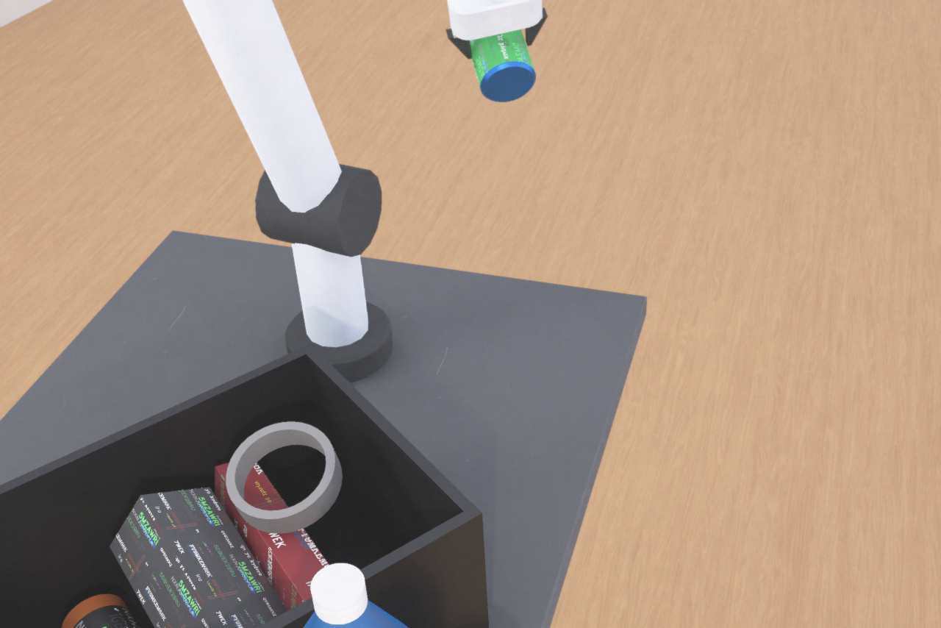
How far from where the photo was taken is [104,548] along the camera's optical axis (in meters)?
1.006

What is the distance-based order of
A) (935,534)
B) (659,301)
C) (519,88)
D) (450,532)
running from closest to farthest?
(450,532) < (519,88) < (935,534) < (659,301)

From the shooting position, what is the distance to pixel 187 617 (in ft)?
2.921

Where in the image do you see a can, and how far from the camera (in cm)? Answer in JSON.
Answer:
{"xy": [503, 66], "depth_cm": 148.4}

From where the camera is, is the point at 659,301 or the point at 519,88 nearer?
the point at 519,88

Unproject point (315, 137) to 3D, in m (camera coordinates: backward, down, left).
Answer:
(-1.089, -0.164, 0.144)

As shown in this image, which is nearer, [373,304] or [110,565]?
[110,565]

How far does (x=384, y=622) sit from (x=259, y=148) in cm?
54.8

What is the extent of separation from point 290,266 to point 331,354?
234 millimetres

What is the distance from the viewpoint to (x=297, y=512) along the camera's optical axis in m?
0.923

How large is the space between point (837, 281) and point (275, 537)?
218.8 centimetres

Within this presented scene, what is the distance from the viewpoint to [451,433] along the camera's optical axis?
1.195 meters

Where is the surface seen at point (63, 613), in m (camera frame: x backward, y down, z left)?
(-1.013, 0.259, 0.352)

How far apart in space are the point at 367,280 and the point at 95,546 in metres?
0.519

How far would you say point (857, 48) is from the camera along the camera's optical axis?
3.861m

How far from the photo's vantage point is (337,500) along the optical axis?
112.4cm

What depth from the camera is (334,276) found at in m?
1.206

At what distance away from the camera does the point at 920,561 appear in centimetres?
214.8
